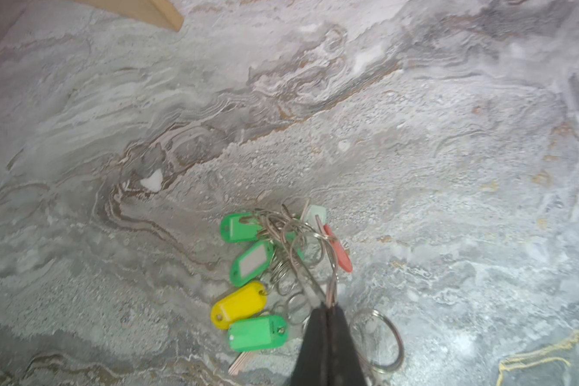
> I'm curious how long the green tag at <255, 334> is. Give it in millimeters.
45
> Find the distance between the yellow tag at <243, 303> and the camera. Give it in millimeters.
230
